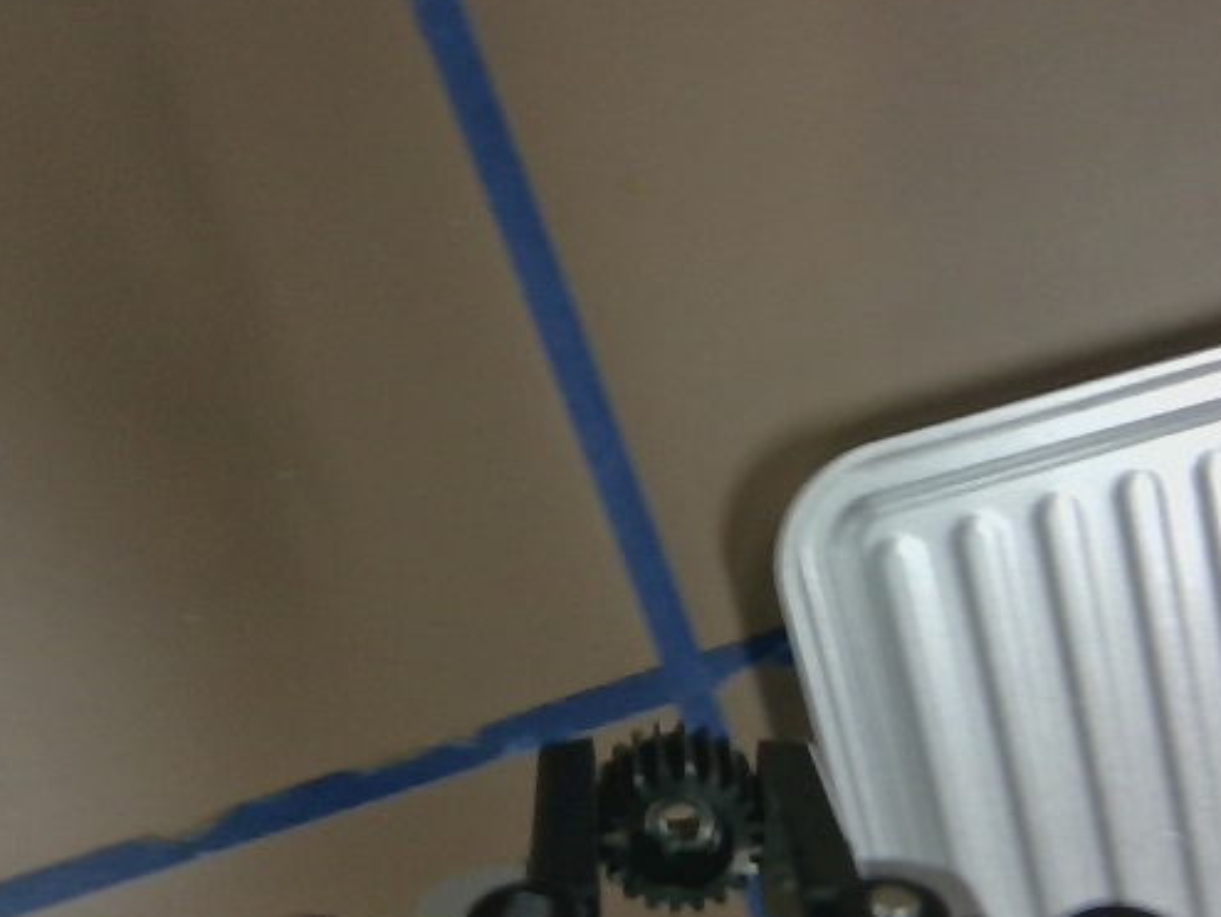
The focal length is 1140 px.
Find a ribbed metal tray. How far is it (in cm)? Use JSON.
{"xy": [1083, 609], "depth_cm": 28.4}
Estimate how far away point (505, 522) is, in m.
0.274
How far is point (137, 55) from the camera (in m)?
0.253
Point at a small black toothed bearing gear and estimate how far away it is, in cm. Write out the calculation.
Position in the image: (675, 794)
Edge pixels: (679, 727), (679, 905)
Span in pixels = 905 - 727 = 178 px
Actual span ~ 2.2 cm
Distance = focal length * actual span / span in pixels = 1140 * 2.2 / 178 = 14.1 cm
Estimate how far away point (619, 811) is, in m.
0.147
